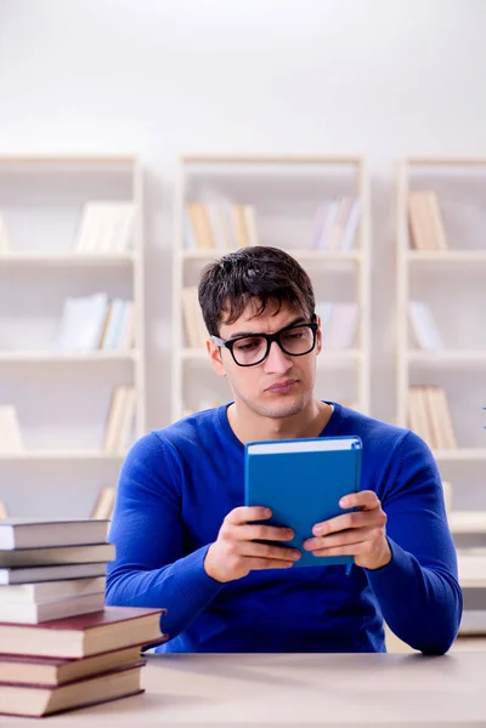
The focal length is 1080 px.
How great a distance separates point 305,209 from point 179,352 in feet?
2.90

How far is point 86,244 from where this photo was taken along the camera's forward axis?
4.47 metres

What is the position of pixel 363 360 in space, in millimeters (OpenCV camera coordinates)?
(501, -13, 4469)

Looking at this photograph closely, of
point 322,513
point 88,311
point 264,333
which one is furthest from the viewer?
point 88,311

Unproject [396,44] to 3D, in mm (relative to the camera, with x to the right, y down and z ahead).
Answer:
(677, -1410, 4754)

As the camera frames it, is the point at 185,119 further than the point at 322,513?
Yes

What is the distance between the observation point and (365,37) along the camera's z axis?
475cm

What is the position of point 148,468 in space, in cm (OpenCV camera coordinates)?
(-16, 18, 183)

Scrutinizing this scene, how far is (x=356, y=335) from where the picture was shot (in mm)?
4578

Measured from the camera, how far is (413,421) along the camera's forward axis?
4.50 m

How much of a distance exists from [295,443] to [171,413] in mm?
3377

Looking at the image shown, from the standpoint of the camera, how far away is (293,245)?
4730mm

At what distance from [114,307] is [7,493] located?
0.94 meters

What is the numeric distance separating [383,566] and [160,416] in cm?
324

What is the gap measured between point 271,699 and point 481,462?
3565 millimetres

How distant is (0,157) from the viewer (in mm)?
4465

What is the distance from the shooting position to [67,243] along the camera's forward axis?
15.3ft

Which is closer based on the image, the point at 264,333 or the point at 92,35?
the point at 264,333

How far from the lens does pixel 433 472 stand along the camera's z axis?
6.03 ft

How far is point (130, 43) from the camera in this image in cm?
471

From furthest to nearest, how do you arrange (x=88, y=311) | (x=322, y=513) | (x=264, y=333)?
(x=88, y=311) > (x=264, y=333) > (x=322, y=513)

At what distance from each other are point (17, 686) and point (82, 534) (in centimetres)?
21

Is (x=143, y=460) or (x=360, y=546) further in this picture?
(x=143, y=460)
